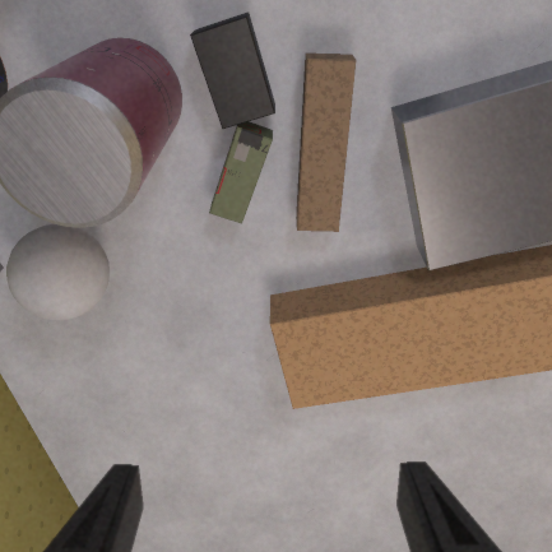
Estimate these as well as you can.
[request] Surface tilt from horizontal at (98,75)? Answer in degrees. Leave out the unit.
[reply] 90
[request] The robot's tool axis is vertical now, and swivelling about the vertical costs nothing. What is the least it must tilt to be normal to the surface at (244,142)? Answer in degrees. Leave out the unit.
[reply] 0
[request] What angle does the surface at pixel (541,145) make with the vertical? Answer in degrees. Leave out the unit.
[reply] 90
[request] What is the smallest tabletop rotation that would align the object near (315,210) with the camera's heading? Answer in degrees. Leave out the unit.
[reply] 2
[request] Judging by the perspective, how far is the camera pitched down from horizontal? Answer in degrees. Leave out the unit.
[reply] 59
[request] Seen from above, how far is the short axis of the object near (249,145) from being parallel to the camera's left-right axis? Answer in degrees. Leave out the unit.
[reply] 20
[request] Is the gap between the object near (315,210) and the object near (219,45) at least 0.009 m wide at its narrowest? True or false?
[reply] True.
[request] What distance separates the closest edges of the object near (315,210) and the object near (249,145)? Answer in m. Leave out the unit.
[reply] 0.018
